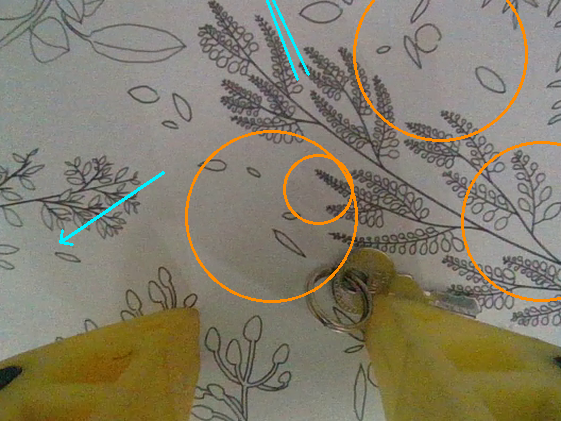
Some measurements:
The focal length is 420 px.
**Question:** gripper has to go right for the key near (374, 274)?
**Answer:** Yep

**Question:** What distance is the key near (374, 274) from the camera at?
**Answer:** Its depth is about 9.2 cm.

